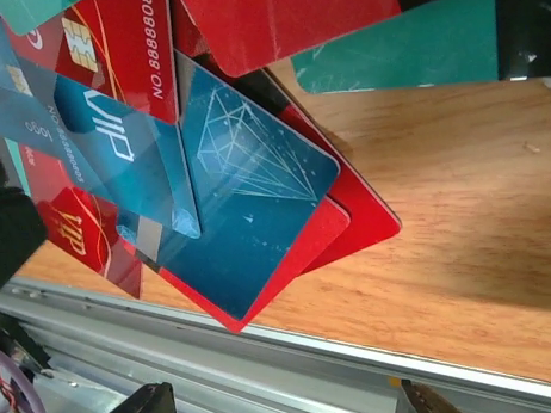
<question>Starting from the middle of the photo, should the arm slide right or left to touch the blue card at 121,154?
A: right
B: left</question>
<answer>B</answer>
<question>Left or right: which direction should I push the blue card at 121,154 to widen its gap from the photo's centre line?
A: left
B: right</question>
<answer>A</answer>
